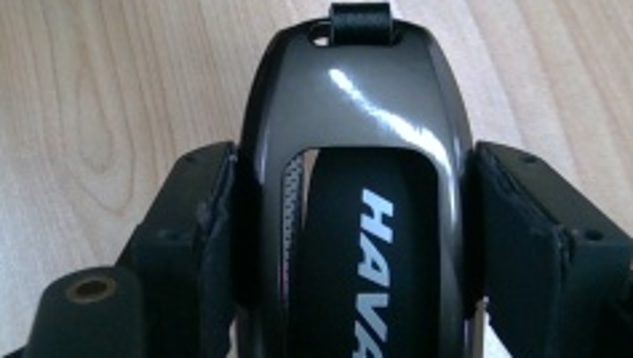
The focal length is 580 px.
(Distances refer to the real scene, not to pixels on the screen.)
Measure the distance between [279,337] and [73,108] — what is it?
0.376ft

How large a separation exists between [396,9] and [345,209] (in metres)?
0.101

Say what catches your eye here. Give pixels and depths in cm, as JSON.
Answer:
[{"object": "shiny black car key", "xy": [356, 265], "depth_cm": 9.1}]

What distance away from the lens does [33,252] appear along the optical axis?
0.164 metres

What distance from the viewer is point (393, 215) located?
0.299 ft

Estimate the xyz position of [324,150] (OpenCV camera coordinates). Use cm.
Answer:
(0.1, -0.5, 9.2)

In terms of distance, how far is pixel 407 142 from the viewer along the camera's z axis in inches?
3.56

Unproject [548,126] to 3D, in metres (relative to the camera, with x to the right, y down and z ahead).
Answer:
(0.066, -0.015, 0.166)

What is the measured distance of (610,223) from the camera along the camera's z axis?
0.247 feet

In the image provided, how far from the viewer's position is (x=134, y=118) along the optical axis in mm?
170

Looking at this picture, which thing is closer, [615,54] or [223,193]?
[223,193]

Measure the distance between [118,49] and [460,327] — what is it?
0.436 ft

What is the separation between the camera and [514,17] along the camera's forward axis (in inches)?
6.75

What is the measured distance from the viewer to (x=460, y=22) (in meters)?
0.172

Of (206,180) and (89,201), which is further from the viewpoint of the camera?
(89,201)

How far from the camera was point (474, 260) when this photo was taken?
92mm

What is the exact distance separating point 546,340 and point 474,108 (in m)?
0.103
